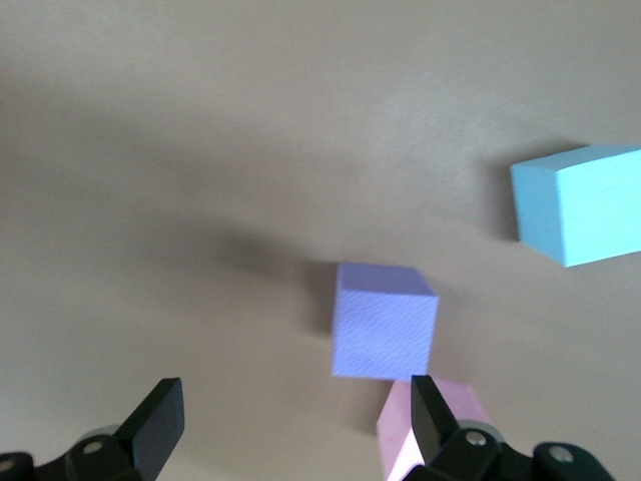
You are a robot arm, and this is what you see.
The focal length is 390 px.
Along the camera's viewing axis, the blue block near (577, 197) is twenty-two centimetres out.
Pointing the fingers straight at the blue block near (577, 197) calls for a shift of sixteen centimetres to the right and eight centimetres up.
